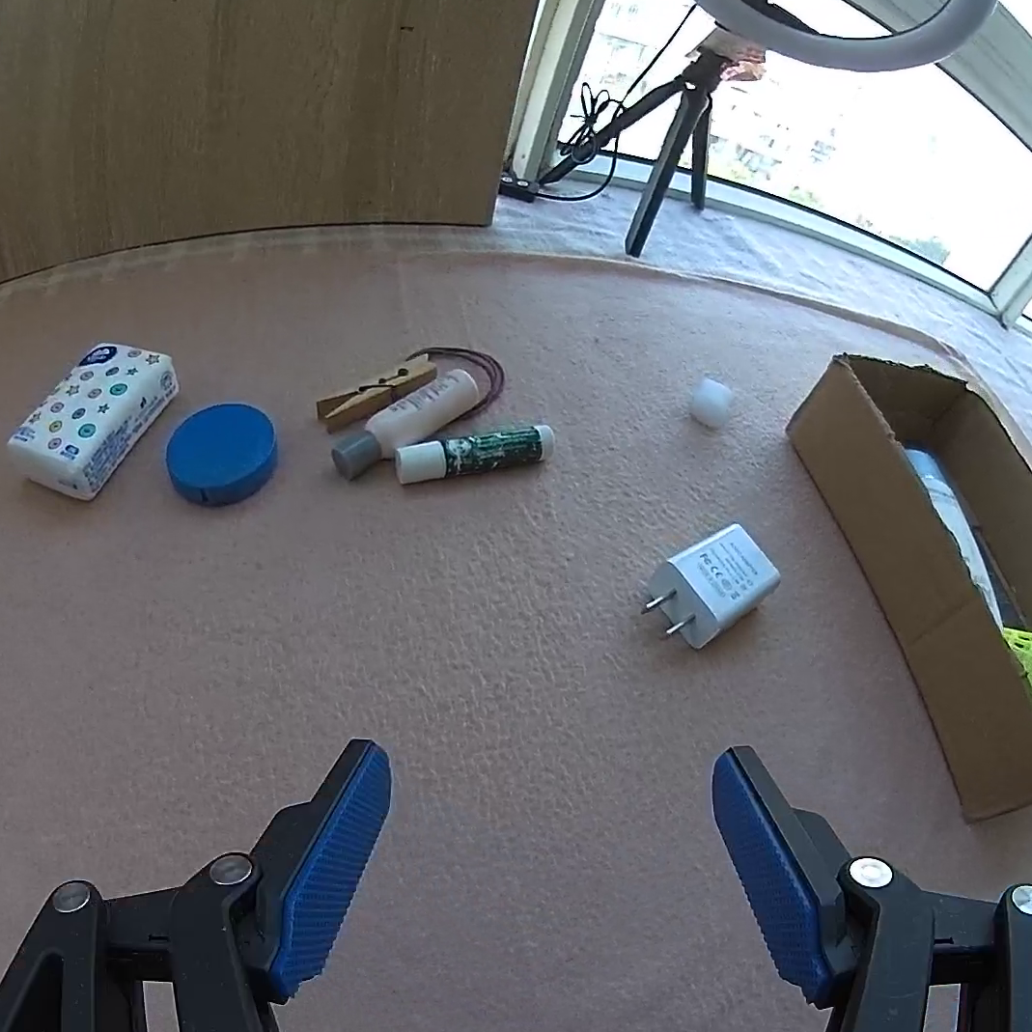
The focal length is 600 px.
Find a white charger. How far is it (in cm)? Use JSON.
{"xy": [712, 585], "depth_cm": 22.8}
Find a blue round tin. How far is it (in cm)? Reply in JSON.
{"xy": [222, 453], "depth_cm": 21.3}
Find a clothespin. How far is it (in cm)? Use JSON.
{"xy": [375, 392], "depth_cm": 24.9}
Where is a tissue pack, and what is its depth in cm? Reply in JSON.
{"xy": [91, 421], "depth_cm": 18.5}
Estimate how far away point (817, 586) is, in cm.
27.6
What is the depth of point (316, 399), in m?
0.255
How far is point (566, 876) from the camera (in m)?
0.182
